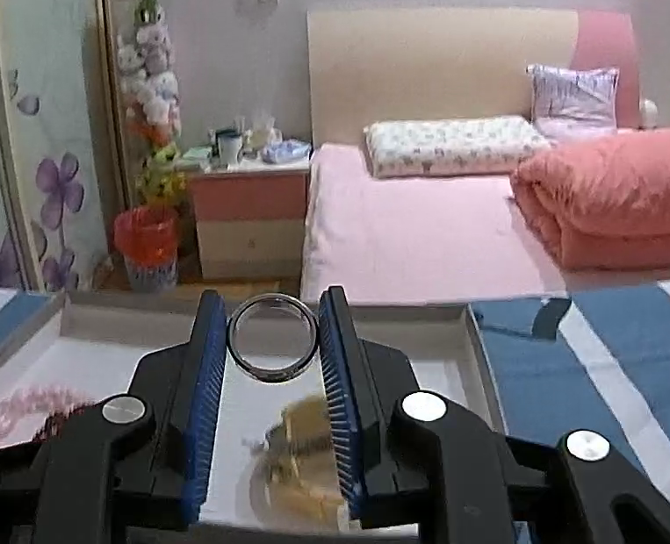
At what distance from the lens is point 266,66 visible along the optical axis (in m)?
2.112

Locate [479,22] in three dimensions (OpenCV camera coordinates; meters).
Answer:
(0.614, -0.983, 1.983)

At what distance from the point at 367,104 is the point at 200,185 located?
0.741 meters

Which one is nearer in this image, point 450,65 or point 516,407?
point 516,407

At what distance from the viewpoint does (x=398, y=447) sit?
80mm

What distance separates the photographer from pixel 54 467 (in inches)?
2.48

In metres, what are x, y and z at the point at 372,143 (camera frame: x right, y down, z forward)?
(0.139, -0.457, 1.906)

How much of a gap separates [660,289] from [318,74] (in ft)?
6.077

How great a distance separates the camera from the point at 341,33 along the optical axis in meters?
2.012

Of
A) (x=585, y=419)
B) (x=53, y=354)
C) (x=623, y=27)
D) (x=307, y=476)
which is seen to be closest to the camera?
(x=307, y=476)

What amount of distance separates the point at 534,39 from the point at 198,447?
231.3cm

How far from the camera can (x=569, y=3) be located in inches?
78.43

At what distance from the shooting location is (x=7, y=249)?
1.454 m

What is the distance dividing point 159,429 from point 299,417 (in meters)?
0.219

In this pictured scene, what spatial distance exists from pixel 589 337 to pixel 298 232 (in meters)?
1.685

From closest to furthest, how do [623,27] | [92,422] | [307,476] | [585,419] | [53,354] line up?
[92,422] → [307,476] → [585,419] → [53,354] → [623,27]

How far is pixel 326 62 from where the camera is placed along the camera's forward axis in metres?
2.053

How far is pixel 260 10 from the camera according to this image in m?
2.018

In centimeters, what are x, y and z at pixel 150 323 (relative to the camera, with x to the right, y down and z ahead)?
(-14.3, 4.4, 41.0)

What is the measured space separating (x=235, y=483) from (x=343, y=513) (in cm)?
7.1

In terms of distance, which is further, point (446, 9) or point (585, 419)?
point (446, 9)

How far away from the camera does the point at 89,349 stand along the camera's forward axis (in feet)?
1.295

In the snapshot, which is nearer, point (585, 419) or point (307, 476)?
point (307, 476)
